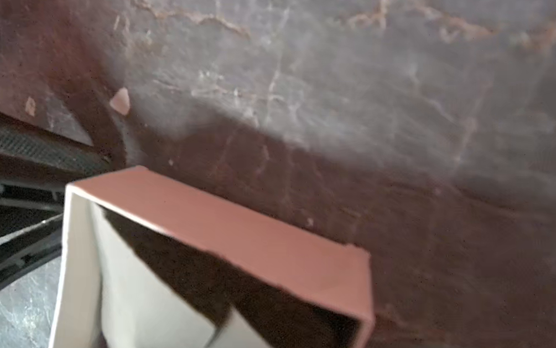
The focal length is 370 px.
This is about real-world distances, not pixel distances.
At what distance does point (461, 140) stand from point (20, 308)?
0.593 ft

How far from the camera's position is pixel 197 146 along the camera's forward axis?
0.382 ft

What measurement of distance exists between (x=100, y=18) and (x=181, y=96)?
0.137 ft

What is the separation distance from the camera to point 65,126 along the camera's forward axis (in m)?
0.131

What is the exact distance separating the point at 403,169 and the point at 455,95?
1.8 cm

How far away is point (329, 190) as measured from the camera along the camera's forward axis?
0.108 meters

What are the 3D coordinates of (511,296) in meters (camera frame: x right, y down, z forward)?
(0.050, 0.026, 0.100)

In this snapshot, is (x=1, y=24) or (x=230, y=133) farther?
(x=1, y=24)

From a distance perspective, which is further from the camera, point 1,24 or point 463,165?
point 1,24

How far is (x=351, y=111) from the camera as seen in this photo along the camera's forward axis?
104mm

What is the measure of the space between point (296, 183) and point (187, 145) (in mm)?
36

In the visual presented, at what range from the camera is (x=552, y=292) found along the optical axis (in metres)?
0.098

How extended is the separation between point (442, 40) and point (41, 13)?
0.434 feet

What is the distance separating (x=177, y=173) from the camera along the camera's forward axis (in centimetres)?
11.9

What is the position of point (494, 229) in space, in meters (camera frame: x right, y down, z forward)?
(0.046, 0.012, 0.099)

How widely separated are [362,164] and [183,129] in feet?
0.174

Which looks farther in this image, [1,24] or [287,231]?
[1,24]

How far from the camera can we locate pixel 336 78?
10.4 centimetres

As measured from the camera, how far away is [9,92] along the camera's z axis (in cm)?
13.8

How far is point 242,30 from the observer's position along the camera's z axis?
109mm

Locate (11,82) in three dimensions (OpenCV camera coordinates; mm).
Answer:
(-112, -37, 137)
